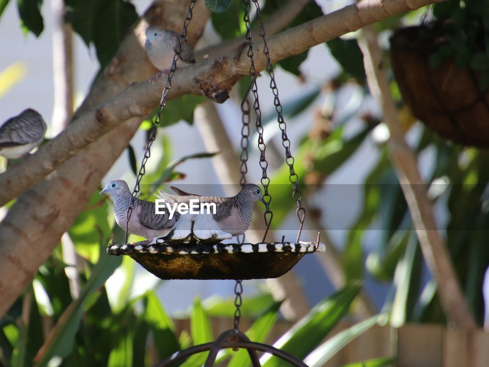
| dist the green leaf at <74, 315> to the curved metal rod at <299, 366> | 0.5 m |
| more distant of the curved metal rod at <299, 366> / the green leaf at <74, 315> | the green leaf |
| the tree branch at <414, 189> camera range | 2.0 m |
